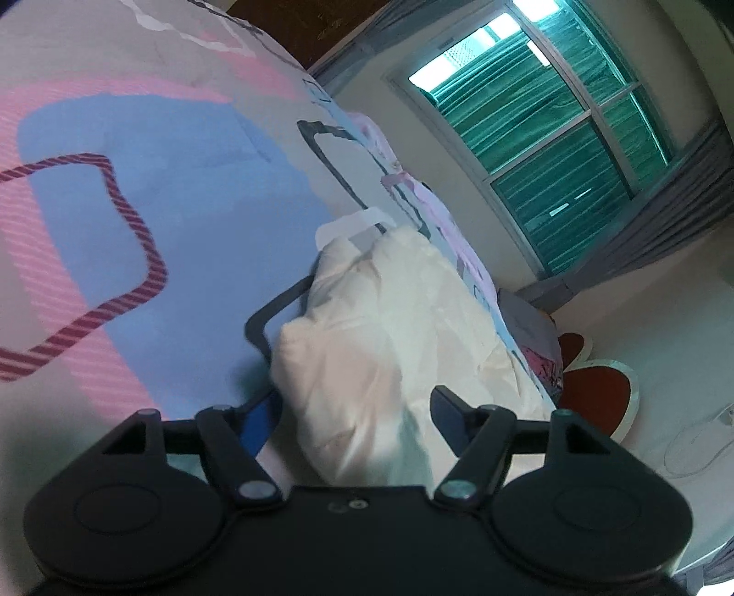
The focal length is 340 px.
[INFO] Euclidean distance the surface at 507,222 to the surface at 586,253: 0.56 meters
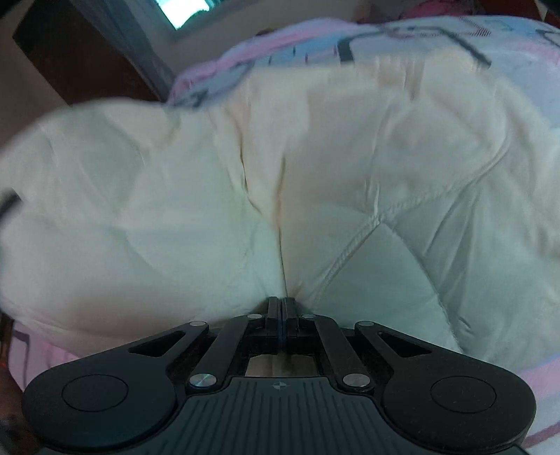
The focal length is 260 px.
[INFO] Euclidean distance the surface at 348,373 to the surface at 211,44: 2.05 meters
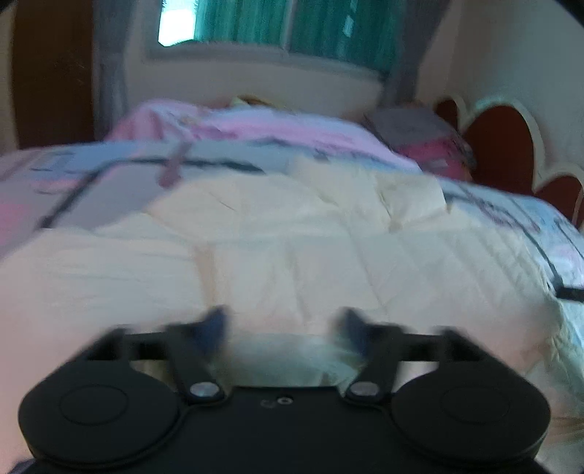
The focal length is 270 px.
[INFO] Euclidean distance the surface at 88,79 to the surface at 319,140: 1.48 meters
